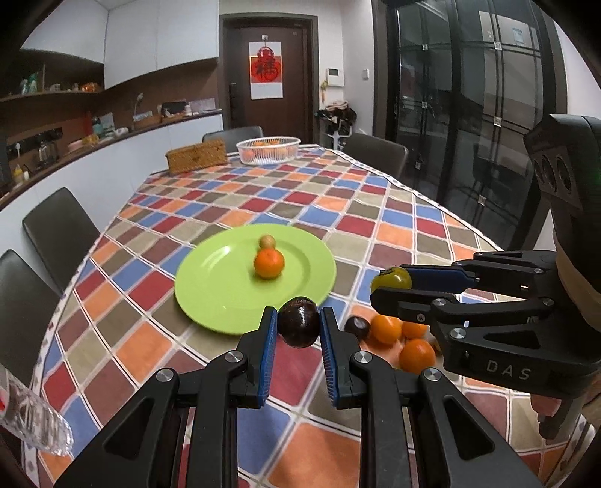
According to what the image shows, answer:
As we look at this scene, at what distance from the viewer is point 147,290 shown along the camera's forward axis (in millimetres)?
293

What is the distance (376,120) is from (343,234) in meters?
1.783

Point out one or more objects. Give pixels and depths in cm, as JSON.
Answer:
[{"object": "green persimmon", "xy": [391, 280], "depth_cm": 14.2}, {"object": "small tan fruit", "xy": [267, 241], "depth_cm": 34.4}, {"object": "white basket", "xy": [269, 150], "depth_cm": 76.6}, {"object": "dark purple fruit", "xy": [299, 322], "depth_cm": 11.5}, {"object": "wicker box", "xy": [197, 156], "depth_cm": 81.3}, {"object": "green plate", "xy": [210, 285], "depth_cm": 29.6}]

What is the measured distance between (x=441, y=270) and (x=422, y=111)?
1.803 metres

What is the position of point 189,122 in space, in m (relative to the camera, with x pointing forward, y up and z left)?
(1.506, 1.080, 0.886)

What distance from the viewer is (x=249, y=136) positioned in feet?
3.885

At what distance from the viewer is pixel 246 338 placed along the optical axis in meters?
0.097

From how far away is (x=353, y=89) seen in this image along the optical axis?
1794mm

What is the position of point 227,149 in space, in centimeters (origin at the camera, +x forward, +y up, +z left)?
(113.1, 57.5, 38.3)

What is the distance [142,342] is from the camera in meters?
0.222

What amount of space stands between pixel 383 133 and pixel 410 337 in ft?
6.546

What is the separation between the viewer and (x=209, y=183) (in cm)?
67.1

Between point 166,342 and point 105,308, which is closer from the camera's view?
point 166,342

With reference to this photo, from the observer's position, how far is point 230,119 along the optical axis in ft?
6.354

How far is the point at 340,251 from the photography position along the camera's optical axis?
36.2cm

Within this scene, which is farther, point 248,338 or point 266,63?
point 266,63

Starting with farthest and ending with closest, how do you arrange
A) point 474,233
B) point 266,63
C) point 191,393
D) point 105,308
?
point 266,63, point 474,233, point 105,308, point 191,393

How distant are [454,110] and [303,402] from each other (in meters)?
1.677
